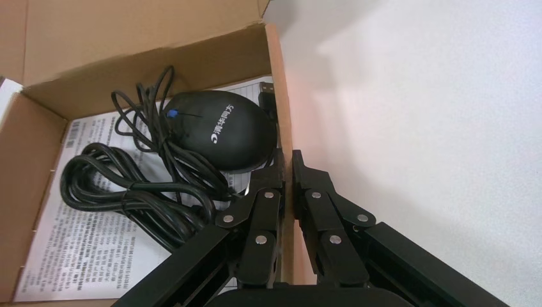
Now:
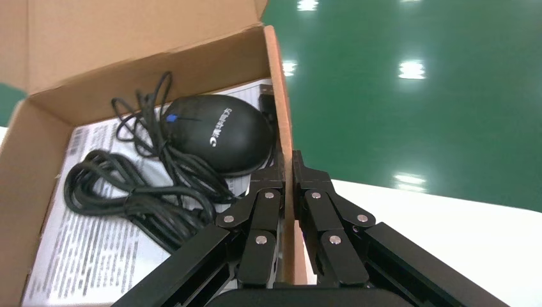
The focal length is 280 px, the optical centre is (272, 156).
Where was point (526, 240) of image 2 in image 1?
out of view
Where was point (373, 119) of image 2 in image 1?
out of view
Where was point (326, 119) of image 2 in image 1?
out of view
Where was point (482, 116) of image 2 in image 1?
out of view
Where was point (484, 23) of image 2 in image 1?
out of view
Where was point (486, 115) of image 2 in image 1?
out of view
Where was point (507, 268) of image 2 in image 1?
out of view
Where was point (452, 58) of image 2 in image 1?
out of view
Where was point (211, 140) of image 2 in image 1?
moved
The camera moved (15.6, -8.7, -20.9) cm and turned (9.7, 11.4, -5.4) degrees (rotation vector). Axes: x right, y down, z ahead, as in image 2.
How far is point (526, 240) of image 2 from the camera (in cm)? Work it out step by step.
Same point in image 1: out of view, so can't triangulate
Estimated depth ≈ 29.4 cm
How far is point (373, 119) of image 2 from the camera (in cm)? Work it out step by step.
Same point in image 1: out of view, so can't triangulate
Estimated depth ≈ 39.8 cm
